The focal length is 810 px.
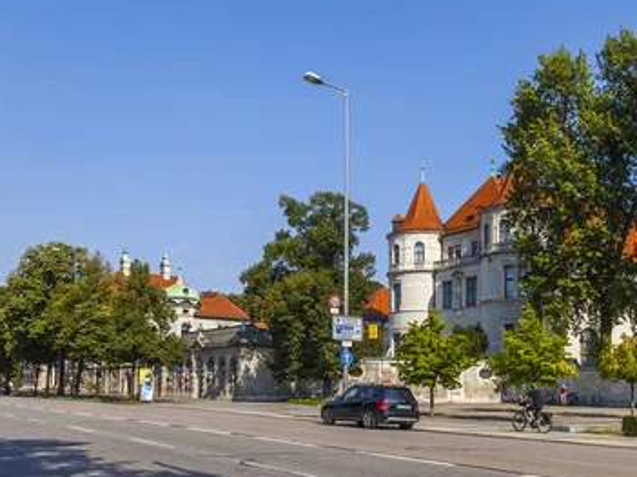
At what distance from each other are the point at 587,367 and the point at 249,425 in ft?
104

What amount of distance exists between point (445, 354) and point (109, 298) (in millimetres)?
35128

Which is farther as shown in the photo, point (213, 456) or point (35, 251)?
point (35, 251)

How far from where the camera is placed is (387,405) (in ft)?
90.4

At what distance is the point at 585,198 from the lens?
3755cm

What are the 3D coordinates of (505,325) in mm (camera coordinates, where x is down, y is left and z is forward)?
(6795, -14569, 62600)

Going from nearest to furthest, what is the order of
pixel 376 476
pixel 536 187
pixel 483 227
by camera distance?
pixel 376 476
pixel 536 187
pixel 483 227

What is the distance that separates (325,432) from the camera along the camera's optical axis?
81.0 feet

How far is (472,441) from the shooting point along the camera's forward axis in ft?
72.9

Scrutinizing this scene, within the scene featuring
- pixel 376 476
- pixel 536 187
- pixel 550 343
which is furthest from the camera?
pixel 536 187

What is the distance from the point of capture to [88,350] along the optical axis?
6338 centimetres

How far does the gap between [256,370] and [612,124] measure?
35.4 meters

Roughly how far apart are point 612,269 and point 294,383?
28199mm

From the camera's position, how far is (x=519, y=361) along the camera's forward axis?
33456 millimetres

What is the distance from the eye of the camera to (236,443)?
1969 cm

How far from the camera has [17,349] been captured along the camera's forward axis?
74.9 m

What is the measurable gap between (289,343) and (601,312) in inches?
922

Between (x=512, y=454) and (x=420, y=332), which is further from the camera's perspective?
(x=420, y=332)

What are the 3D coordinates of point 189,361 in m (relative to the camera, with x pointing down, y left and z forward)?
(11.00, 11.42, 73.02)

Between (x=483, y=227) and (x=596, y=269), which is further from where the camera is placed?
(x=483, y=227)

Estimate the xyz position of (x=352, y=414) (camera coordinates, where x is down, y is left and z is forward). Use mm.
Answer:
(6268, -1230, 28811)

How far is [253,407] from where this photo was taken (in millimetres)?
47867

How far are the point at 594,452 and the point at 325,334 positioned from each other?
120 feet
